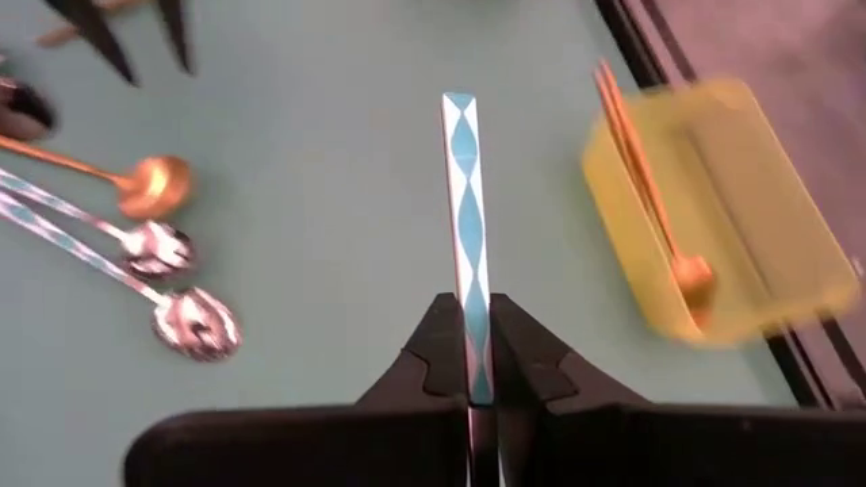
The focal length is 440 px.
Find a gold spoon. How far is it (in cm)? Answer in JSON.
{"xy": [693, 272], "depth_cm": 32.9}
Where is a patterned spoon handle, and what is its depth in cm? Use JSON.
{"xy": [34, 221], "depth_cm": 27.5}
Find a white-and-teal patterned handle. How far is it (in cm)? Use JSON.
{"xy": [467, 242], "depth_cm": 10.5}
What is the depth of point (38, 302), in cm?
26.2
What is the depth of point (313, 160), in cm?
33.3
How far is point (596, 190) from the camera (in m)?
0.370
